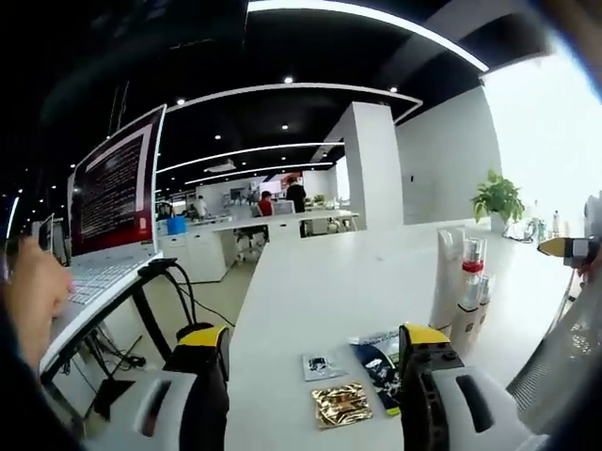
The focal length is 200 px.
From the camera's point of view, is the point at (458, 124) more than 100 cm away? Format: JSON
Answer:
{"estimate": true}
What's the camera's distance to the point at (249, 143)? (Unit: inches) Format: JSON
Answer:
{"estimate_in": 165.0}
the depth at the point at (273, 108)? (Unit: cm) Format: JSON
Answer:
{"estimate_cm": 287.2}
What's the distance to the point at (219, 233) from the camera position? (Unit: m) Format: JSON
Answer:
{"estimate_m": 2.618}
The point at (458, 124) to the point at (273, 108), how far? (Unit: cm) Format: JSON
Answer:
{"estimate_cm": 296.7}
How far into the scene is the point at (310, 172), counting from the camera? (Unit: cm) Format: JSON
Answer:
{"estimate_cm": 481.3}
